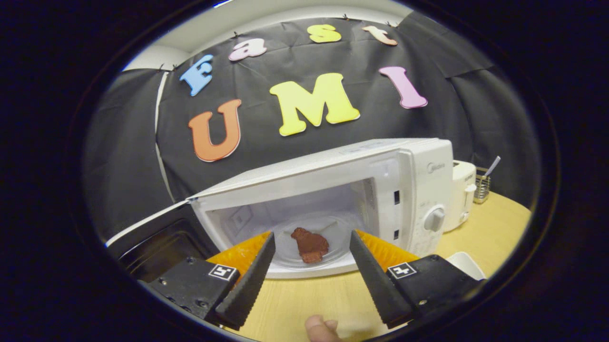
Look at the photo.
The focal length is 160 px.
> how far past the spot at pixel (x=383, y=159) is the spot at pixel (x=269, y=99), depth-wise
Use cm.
40.6 cm
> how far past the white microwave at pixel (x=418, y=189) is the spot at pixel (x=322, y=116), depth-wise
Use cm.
44.1 cm
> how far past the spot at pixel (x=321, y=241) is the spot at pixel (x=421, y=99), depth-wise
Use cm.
18.0 cm
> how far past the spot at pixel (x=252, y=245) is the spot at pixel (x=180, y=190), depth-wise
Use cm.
47.6 cm
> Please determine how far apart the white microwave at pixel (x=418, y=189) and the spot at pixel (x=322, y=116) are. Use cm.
53.7 cm
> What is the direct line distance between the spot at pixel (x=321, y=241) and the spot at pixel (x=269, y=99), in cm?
64.2 cm
